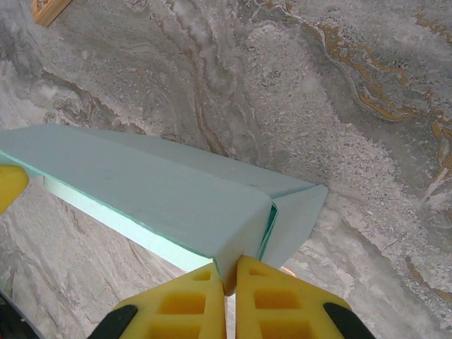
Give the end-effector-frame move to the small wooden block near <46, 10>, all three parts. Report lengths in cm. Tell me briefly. Move the gripper 21.8cm left, 10.6cm up and 31.2cm forward.
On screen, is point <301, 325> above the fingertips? No.
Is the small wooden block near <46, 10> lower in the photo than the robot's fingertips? No.
